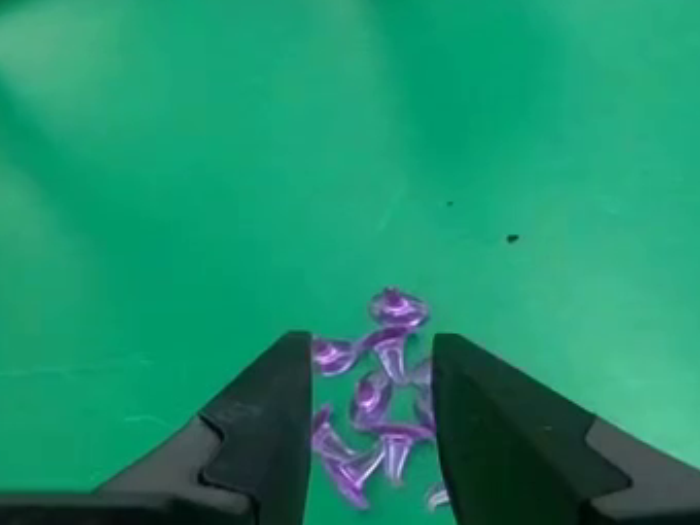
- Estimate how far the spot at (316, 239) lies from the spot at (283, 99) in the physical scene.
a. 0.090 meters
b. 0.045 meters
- a
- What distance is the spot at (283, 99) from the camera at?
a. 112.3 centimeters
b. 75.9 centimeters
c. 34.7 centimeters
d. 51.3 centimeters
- c
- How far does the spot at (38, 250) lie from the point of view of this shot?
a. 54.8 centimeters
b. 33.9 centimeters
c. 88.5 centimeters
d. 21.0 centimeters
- b
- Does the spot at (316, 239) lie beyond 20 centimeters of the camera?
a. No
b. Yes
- b
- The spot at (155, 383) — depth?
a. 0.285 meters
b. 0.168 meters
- a
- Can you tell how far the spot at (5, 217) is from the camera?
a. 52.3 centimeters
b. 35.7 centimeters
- b
